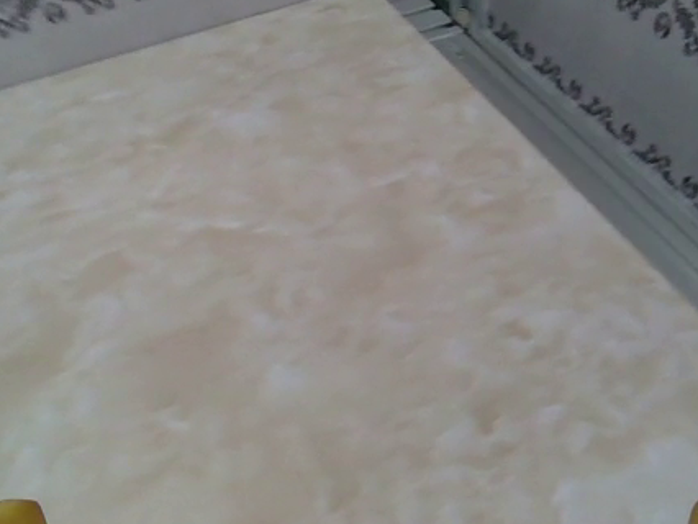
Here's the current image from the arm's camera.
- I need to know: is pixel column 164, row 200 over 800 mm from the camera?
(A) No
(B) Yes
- A
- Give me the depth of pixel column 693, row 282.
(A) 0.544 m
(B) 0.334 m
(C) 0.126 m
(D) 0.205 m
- B
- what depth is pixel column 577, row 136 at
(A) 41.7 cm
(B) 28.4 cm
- A
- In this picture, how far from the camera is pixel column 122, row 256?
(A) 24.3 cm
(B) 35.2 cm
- B
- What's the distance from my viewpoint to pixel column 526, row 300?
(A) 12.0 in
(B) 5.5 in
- A
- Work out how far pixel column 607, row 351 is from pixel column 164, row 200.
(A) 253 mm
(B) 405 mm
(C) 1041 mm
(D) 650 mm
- A
